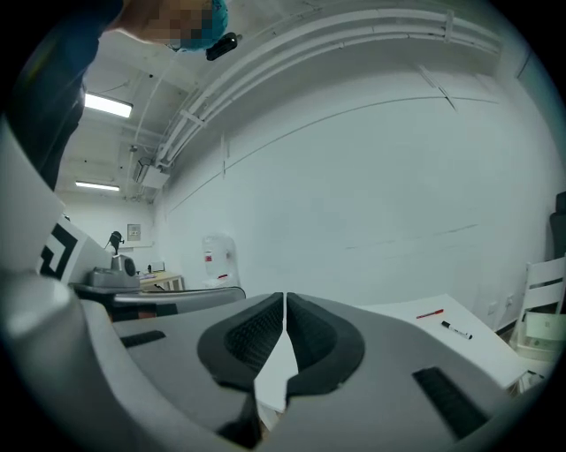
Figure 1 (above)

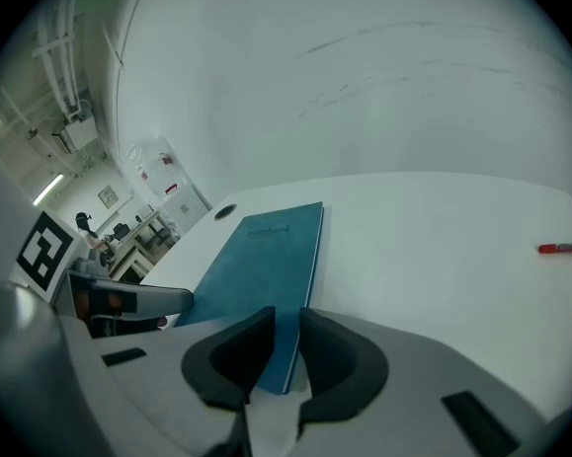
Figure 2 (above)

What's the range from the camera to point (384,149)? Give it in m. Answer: 0.4 m
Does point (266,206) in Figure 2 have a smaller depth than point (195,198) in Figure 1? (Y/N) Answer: Y
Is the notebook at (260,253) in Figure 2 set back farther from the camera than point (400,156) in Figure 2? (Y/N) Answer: N
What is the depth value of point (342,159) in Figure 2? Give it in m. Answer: 0.4 m
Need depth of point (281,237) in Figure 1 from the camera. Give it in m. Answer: 1.1 m
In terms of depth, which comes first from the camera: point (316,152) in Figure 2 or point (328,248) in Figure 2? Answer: point (328,248) in Figure 2
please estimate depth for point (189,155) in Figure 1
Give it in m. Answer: 2.2 m
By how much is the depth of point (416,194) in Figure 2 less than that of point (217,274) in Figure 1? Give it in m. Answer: 1.1 m
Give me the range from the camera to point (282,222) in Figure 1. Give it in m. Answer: 1.1 m
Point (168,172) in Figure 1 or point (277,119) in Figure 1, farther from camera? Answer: point (168,172) in Figure 1
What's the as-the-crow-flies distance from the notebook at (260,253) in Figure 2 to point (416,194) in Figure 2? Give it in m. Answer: 0.2 m
